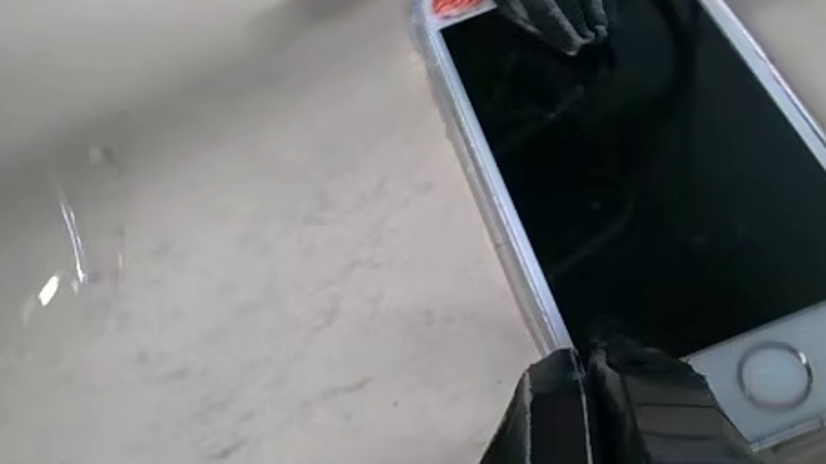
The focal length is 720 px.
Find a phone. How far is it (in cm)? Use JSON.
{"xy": [734, 241], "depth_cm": 11.6}
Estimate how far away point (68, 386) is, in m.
0.13
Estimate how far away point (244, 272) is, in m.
0.14
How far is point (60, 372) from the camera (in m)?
0.13
